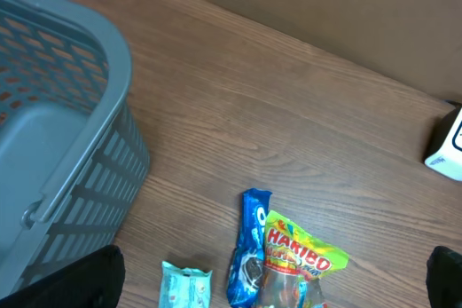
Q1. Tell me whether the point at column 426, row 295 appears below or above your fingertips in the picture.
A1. below

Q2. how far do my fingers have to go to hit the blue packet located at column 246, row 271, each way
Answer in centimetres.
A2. left: 4.0 centimeters, down: 27.3 centimeters and forward: 25.1 centimeters

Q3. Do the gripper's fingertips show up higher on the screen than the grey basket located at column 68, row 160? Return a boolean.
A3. false

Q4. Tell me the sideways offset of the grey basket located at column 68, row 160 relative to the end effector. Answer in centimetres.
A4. left: 15.6 centimeters

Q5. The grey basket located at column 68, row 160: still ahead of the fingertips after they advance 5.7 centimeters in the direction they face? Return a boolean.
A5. true

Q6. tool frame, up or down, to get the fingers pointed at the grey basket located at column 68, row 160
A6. down

